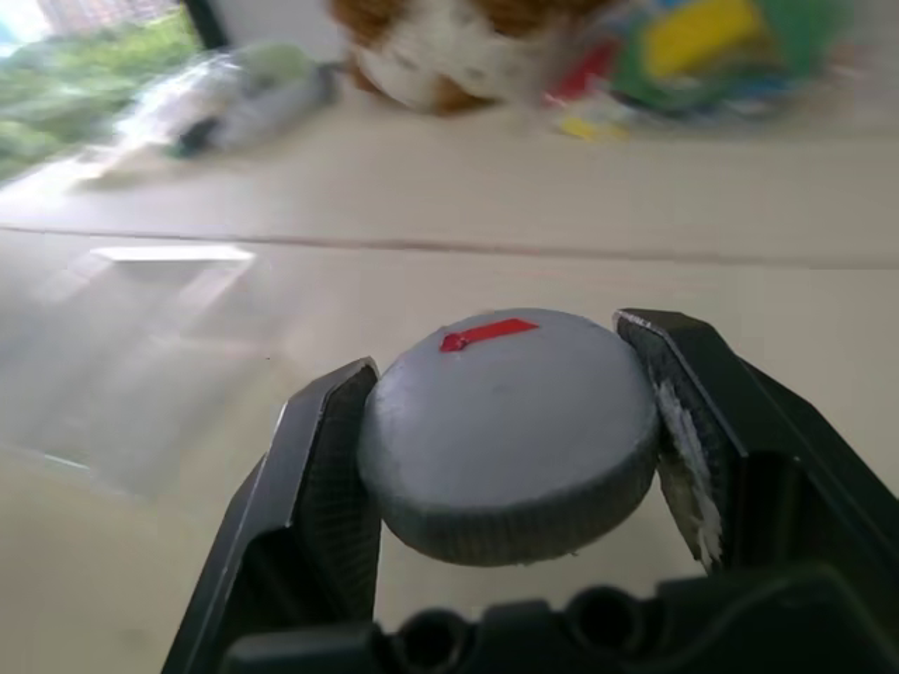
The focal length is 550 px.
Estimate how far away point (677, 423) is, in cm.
7.2
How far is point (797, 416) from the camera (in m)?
0.06
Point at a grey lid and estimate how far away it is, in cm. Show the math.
Location: (507, 448)
Edges: (361, 437), (656, 437)
Apparent size = 656 - 361 = 295 px
True size ≈ 4.2 cm
Distance = focal length · true size / apparent size = 550 · 4.2 / 295 = 7.8 cm
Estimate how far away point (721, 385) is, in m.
0.07
